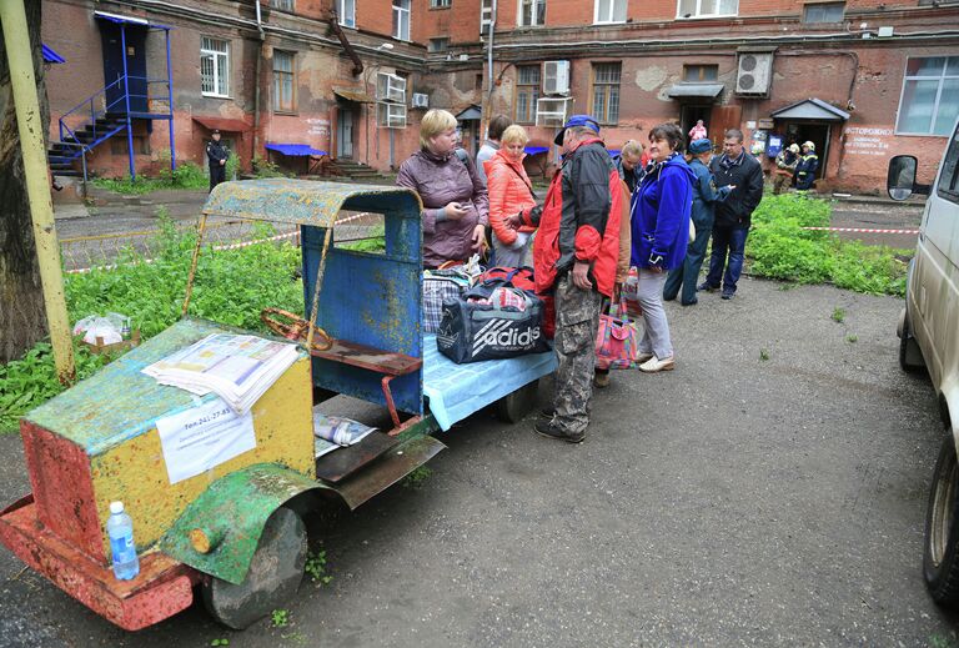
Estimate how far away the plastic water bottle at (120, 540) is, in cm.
240.2
